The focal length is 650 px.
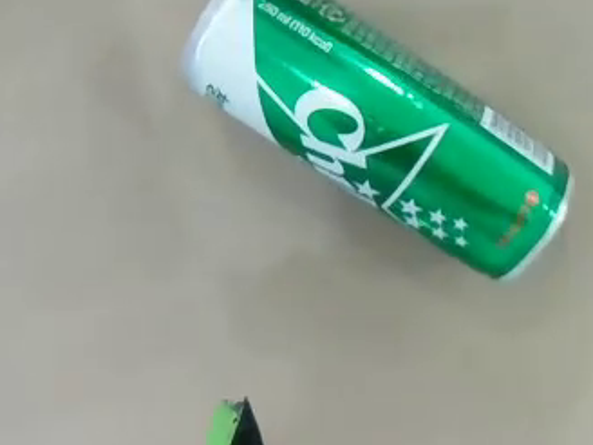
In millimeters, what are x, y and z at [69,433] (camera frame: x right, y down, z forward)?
(-120, 107, 313)

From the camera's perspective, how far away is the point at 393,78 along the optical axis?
0.201 metres

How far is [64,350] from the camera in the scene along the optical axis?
30.1 centimetres

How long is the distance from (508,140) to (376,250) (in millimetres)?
87

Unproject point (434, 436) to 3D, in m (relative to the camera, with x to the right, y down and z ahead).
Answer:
(0.063, 0.103, 0.295)

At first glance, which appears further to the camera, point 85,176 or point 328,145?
point 85,176

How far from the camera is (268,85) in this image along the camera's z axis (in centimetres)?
20.6

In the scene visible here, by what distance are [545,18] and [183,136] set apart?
0.520 ft

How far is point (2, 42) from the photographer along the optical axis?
10.58 inches

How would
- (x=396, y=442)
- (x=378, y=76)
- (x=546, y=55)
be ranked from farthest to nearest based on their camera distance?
(x=396, y=442) > (x=546, y=55) > (x=378, y=76)

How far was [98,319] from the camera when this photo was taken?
0.295m

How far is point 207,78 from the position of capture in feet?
0.701

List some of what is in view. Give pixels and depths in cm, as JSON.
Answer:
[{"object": "green can", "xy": [375, 122], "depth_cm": 20.3}]

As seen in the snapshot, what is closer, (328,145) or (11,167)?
(328,145)

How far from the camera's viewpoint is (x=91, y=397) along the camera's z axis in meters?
0.306

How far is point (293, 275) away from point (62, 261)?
10.8cm

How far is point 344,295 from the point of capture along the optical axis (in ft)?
0.925

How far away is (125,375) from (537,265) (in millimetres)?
198
